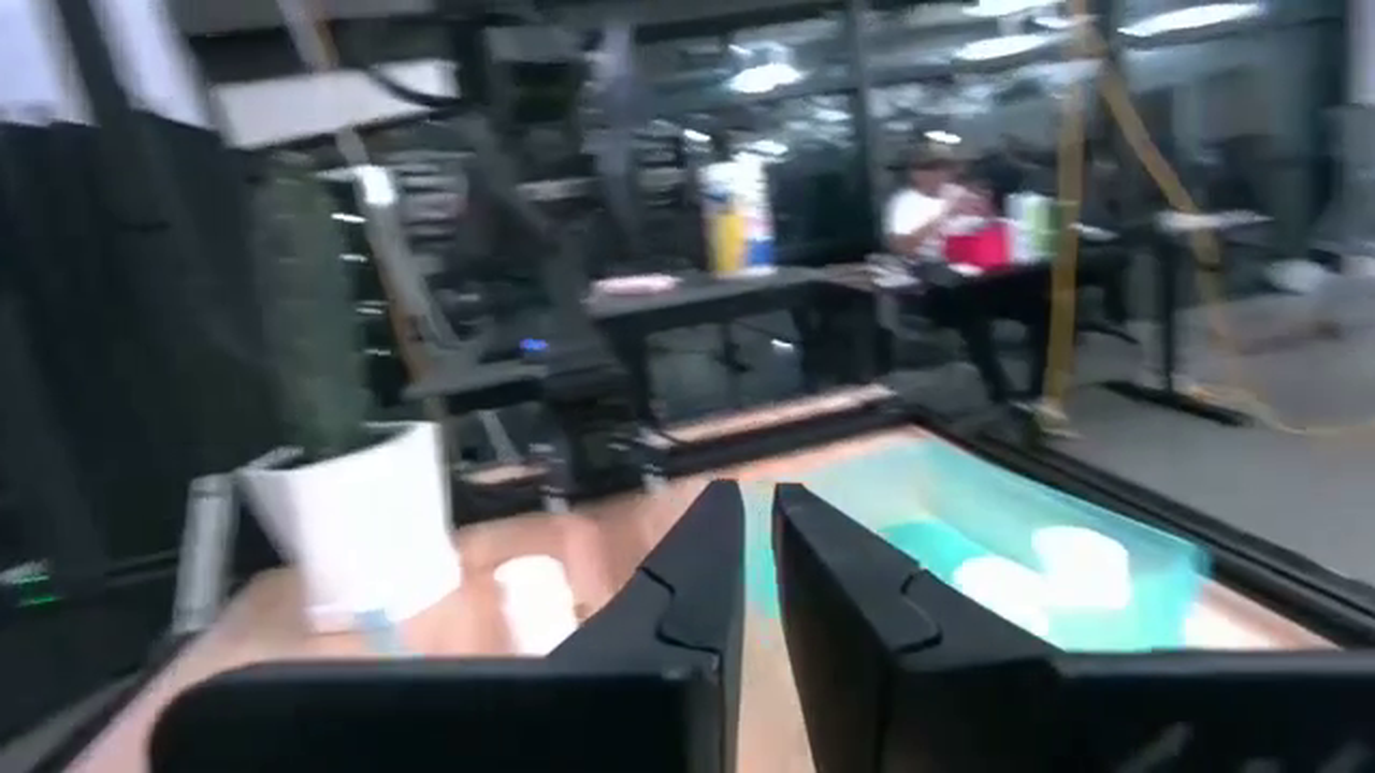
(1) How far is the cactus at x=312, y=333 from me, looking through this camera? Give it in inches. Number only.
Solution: 21.3
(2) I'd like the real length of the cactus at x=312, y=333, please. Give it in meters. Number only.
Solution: 0.240
